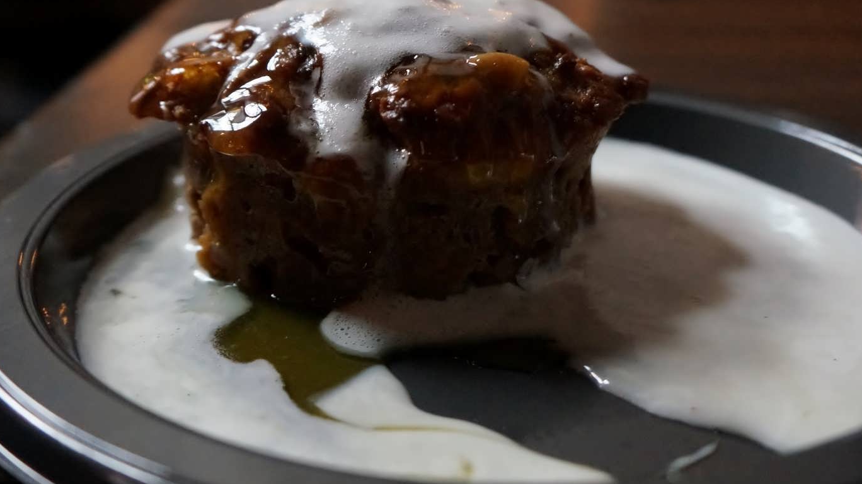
Give the depth of the bread pudding chunk relative to the camera. Give it in millimetres. No need to be exact.
217 mm
